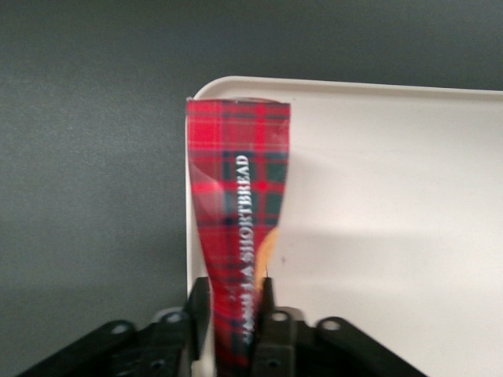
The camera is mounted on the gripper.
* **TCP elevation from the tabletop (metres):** 0.053
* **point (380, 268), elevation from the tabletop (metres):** 0.000
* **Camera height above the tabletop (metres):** 0.217
